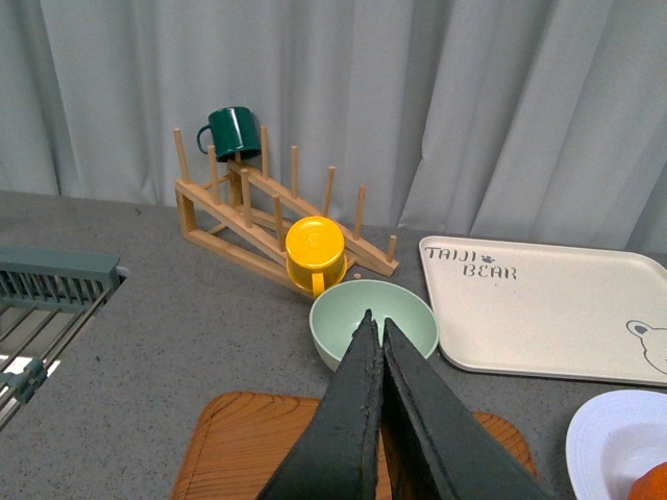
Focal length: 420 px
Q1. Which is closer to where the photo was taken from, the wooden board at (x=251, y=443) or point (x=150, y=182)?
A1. The wooden board at (x=251, y=443) sits closer.

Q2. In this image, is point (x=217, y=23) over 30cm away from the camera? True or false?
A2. true

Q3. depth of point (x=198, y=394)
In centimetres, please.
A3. Point (x=198, y=394) sits about 41.8cm away.

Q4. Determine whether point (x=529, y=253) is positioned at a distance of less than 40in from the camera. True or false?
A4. true

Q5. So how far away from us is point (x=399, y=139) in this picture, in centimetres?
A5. Looks like 63.9cm.

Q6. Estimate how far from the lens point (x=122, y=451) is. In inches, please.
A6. The depth is 14.3in.

